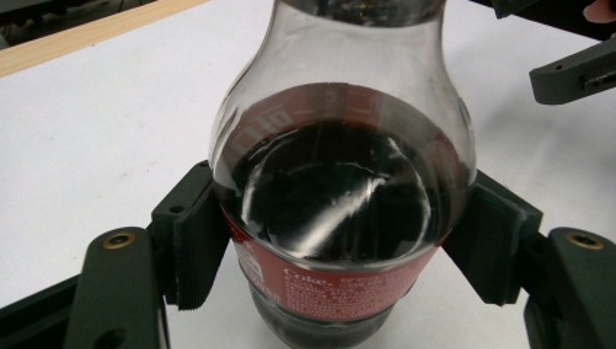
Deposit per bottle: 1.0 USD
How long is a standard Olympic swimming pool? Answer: 50 metres
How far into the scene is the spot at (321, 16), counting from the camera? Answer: roughly 5.6 centimetres
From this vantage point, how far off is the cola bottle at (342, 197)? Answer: roughly 6.4 centimetres
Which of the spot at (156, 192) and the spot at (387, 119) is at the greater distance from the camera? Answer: the spot at (156, 192)
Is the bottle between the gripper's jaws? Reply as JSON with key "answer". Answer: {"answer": "yes"}
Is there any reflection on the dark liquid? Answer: Yes, a bright streak of light reflects off the liquid's surface.
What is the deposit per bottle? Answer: 1.0 USD
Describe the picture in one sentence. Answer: A black gripper's jaws are on either side of a clear, red-labelled Coke bottle partly filled with dark liquid, over a white surface.
